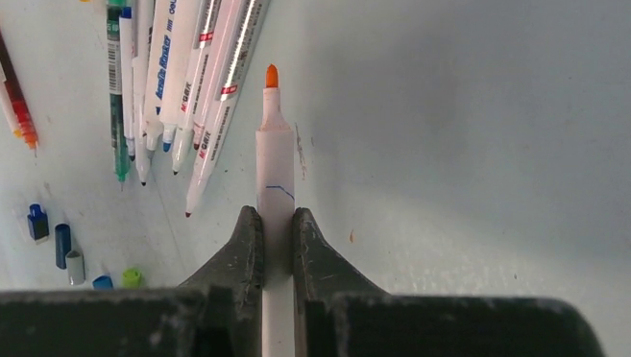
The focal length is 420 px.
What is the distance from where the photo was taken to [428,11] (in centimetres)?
12.9

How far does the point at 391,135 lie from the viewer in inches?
5.81

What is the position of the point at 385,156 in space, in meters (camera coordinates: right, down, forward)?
(0.025, -0.008, 0.151)

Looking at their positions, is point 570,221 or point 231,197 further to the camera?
point 231,197

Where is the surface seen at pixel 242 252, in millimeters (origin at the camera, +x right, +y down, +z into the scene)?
(-18, 18, 100)

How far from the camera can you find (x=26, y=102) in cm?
31.8

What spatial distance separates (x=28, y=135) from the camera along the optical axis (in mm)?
319

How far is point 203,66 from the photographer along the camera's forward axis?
18.1 centimetres

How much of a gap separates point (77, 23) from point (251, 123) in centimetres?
15.1

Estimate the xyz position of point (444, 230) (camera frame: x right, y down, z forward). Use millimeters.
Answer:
(44, 18, 147)

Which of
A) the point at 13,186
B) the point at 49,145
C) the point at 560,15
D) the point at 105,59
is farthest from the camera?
the point at 13,186

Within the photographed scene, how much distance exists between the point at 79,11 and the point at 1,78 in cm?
14.7

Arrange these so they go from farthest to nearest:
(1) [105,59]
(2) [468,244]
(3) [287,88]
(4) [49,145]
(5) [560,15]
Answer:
1. (4) [49,145]
2. (1) [105,59]
3. (3) [287,88]
4. (2) [468,244]
5. (5) [560,15]

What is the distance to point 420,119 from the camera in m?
0.140

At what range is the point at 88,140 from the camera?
274mm

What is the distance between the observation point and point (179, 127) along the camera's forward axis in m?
0.200

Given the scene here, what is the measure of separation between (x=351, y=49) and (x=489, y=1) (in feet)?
0.150

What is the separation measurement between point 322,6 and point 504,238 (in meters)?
0.100

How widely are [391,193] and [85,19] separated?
21.2 centimetres

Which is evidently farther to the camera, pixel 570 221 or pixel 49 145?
pixel 49 145

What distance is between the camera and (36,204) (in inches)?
13.83

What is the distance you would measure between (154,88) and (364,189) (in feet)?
0.391
